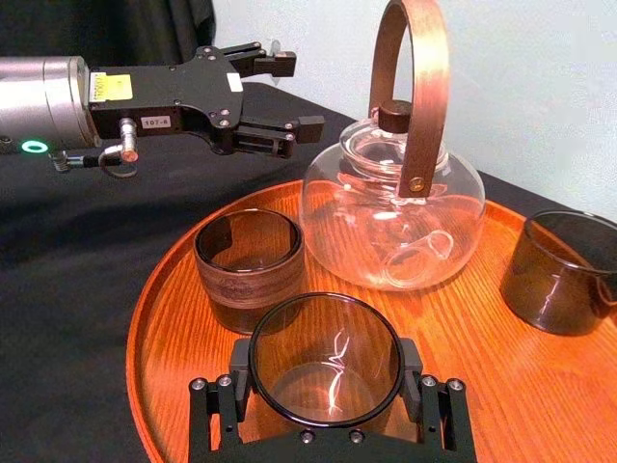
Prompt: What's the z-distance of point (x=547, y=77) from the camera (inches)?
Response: It's roughly 14.2 in from the lens.

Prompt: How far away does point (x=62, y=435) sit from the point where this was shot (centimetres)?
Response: Depth: 20.6 cm.

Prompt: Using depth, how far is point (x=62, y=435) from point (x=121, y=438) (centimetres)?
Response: Around 3.4 cm.

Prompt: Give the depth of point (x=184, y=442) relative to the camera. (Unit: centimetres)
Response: About 19.9 cm from the camera.

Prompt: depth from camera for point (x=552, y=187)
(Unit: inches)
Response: Point (x=552, y=187) sits about 15.5 in away.

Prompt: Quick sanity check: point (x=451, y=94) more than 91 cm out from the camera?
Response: No

